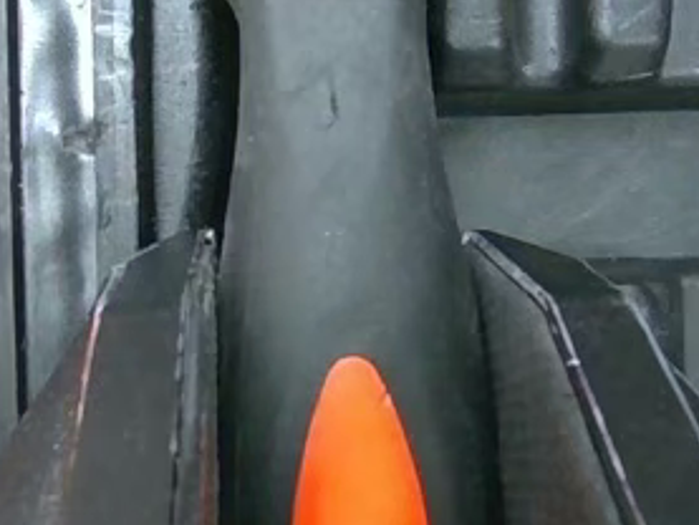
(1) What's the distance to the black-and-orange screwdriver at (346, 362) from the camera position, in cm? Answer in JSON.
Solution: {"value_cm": 8.3}
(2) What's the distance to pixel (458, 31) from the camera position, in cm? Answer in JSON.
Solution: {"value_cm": 10.2}
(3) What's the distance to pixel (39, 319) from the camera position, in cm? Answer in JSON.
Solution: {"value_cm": 9.5}
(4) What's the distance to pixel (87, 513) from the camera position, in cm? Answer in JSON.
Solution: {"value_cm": 6.2}
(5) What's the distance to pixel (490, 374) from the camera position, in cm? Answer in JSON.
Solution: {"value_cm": 9.1}
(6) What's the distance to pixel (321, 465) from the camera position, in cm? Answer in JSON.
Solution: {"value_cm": 8.0}
